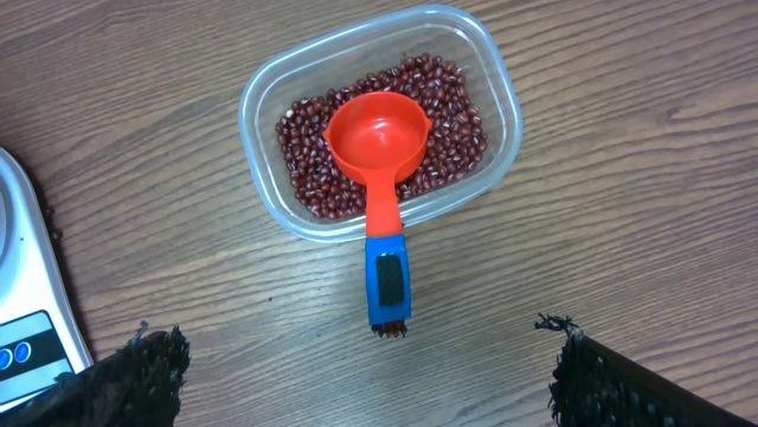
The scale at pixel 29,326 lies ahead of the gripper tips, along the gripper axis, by 14.2 cm.
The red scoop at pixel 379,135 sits 19.2 cm from the gripper's fingertips.
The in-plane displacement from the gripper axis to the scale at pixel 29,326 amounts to 25.1 cm left and 11.8 cm down.
